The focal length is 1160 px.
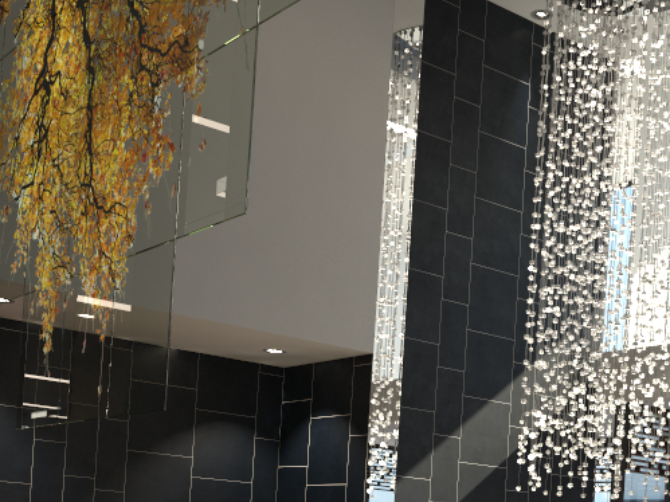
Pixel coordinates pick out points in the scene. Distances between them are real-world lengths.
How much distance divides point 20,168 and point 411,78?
5.05m

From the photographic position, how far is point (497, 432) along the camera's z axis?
387 inches

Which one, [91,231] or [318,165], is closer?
[91,231]

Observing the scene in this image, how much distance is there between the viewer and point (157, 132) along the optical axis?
13.9 ft

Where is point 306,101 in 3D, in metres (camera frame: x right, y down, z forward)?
(-0.20, -1.07, 9.23)

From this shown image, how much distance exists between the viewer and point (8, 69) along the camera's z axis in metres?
5.64

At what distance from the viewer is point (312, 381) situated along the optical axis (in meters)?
9.84

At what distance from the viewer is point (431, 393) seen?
9.48 metres

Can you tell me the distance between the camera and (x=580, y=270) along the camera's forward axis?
32.6ft

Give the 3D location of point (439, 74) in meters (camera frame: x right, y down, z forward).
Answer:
(0.87, -1.39, 10.06)

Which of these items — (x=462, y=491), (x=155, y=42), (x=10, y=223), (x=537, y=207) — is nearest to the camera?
(x=155, y=42)

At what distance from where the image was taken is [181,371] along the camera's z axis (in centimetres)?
967

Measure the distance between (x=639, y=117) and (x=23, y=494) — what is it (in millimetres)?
5469

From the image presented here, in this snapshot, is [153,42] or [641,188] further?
[641,188]

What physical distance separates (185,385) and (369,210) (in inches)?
81.4

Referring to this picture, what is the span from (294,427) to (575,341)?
2485 millimetres

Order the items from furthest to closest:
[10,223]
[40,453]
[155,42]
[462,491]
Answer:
[462,491], [40,453], [10,223], [155,42]

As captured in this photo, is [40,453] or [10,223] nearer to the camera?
[10,223]

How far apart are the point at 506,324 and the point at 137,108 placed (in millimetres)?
6172

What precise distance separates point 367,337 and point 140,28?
4991 millimetres

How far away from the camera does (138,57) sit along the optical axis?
447cm

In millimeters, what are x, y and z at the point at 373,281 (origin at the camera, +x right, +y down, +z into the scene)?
(305, 242, 9328)

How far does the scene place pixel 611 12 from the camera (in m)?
9.56
